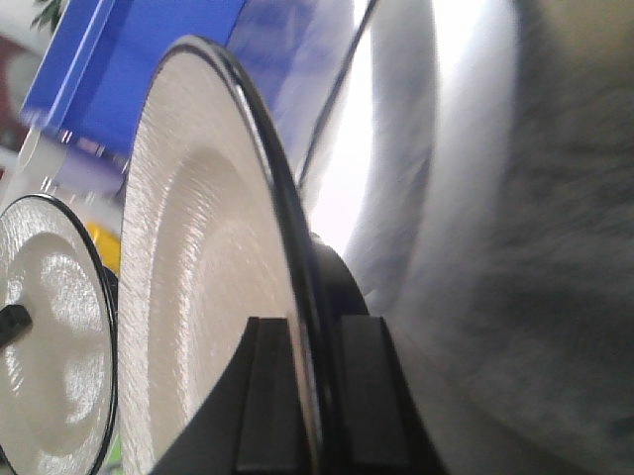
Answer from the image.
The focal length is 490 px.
**Question:** What depth does the camera see point (320, 327) at?
**Answer:** 9.0 centimeters

**Question:** Point (344, 454) is how far from point (285, 232)?
**Answer:** 4.3 centimeters

**Question:** Find which of point (285, 232) and point (486, 360) lies farther from the camera.
**Answer:** point (486, 360)

**Question:** Looking at this photo, is point (344, 454) farther from the camera than point (442, 358)?
**Answer:** no

**Question:** What's the distance to point (259, 460) from the camera position?
**Answer:** 7.0 centimeters

**Question:** dist point (254, 88) to point (486, 360)?
**Answer:** 20.0 centimeters

**Question:** Along the viewing direction, how far away is point (254, 88)?
**Answer:** 11.5 centimeters

**Question:** Between point (320, 327) and point (442, 358), what's the distance?
**Answer:** 20.9 centimeters

